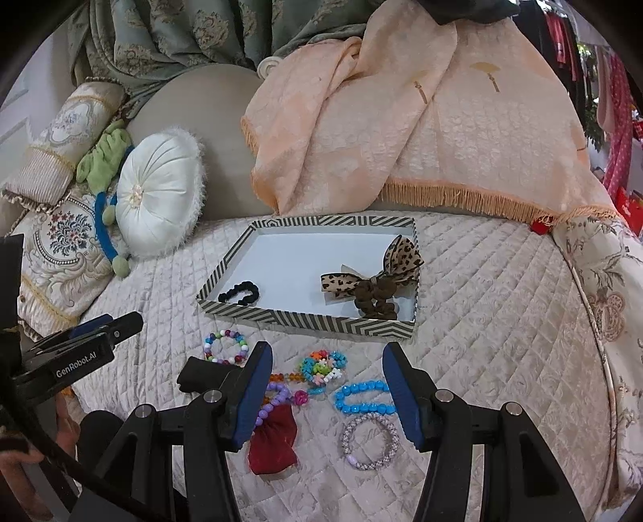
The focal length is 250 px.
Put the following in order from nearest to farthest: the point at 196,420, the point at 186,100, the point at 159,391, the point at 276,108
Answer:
the point at 196,420, the point at 159,391, the point at 276,108, the point at 186,100

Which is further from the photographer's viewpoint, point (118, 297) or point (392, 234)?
point (118, 297)

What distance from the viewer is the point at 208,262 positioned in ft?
1.680

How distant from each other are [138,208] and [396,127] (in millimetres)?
684

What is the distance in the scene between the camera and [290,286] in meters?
0.395

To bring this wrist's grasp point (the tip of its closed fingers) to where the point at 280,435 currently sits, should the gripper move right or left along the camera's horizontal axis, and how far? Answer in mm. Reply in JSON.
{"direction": "left", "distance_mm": 44}

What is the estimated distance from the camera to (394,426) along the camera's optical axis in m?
0.210

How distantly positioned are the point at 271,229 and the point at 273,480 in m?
0.458

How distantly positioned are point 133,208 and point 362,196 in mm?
641

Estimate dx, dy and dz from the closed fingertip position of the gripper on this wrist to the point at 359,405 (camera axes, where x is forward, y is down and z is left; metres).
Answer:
(0.106, 0.089, -0.036)

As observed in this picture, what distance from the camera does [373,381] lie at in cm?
25.2

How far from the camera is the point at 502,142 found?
1.097 ft

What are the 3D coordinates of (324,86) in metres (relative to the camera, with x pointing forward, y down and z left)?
(0.406, -0.426, -0.002)

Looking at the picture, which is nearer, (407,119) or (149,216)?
(407,119)

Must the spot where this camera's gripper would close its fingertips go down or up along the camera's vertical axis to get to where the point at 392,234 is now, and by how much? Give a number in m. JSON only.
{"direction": "up", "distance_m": 0.130}

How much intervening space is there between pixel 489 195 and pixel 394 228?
9.17 inches

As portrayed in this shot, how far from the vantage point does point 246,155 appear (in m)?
0.561

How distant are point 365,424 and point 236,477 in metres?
0.155

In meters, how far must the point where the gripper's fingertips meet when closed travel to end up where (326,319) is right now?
0.169

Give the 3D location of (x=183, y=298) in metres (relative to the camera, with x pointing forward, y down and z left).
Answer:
(0.438, 0.026, 0.280)

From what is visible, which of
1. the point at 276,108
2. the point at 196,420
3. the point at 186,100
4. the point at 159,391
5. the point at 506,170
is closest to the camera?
the point at 196,420

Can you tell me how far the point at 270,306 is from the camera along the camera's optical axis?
0.372 meters

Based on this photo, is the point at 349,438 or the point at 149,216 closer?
the point at 349,438

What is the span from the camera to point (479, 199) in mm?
421

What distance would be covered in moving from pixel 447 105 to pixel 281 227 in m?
0.429

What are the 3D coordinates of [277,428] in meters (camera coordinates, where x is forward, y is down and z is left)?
(0.213, 0.141, 0.045)

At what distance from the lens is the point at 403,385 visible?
87 mm
